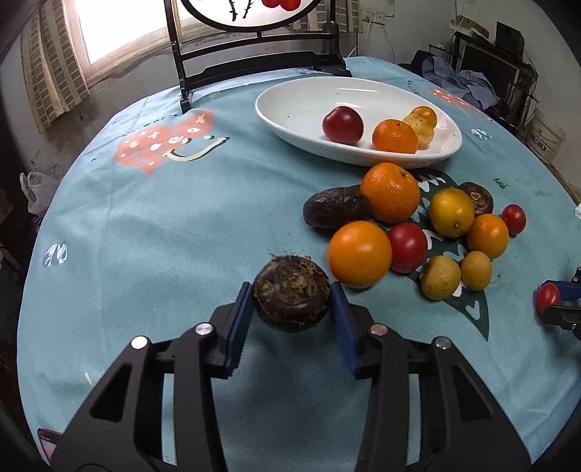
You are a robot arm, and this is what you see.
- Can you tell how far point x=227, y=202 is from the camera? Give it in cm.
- 17.3 centimeters
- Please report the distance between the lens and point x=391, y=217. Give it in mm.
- 140 millimeters
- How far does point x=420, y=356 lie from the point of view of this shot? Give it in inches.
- 2.5 inches
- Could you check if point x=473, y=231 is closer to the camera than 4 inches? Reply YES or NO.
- NO
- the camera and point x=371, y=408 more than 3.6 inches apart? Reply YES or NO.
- NO
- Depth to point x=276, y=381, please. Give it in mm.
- 96 millimeters
